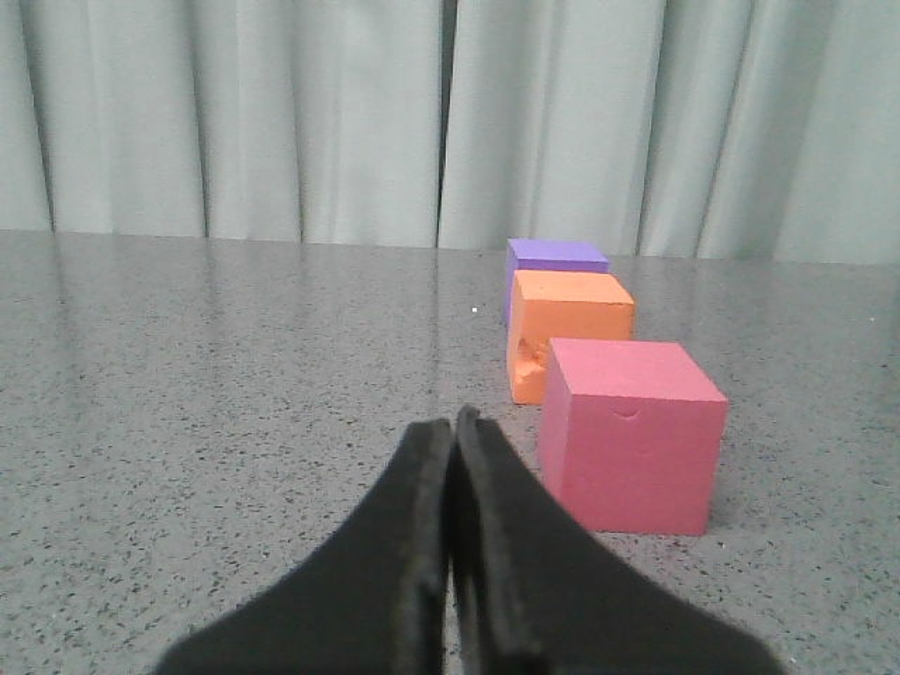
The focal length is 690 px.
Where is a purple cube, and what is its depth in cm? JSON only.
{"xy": [529, 253], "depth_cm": 46.6}
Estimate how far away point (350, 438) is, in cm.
33.7
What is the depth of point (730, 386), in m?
0.418
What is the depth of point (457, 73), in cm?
67.0
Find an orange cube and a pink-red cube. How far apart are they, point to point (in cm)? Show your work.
Orange cube: at (588, 305), depth ≈ 36.2 cm
Pink-red cube: at (633, 415), depth ≈ 25.9 cm
Difference across the image ≈ 4.1 cm
Depth difference = 36.2 - 25.9 = 10.3 cm
Total distance = √(difference across the image² + depth difference²) = √(4.1² + 10.3²) = 11.1 cm
